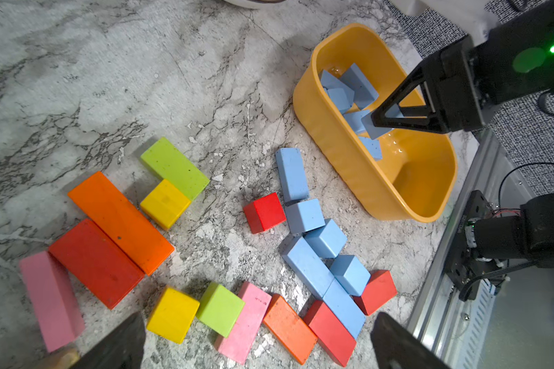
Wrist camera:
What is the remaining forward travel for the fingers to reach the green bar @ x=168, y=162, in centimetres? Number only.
13.7
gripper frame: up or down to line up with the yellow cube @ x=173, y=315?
down
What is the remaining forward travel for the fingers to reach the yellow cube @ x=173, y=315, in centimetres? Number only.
5.3
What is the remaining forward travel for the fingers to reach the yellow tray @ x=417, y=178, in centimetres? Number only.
25.5
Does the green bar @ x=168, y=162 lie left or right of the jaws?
left
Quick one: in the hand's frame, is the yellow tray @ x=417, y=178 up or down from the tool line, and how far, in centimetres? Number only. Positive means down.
5.0
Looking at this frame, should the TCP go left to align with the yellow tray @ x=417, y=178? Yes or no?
No.
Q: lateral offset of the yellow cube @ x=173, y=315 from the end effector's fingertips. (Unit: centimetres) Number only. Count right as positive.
-6.1
